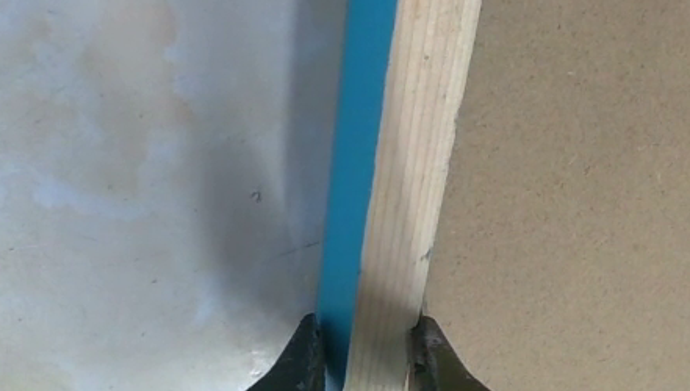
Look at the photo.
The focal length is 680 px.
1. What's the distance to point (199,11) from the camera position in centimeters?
11.2 cm
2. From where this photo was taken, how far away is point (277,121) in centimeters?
12.5 cm
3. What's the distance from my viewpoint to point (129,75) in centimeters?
11.3 cm
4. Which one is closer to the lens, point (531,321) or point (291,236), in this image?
point (291,236)
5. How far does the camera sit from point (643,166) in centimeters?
14.8 cm
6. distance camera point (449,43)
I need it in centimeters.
10.7 cm
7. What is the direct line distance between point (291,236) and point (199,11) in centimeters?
4.7 cm
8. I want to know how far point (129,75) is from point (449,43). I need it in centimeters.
5.2 cm
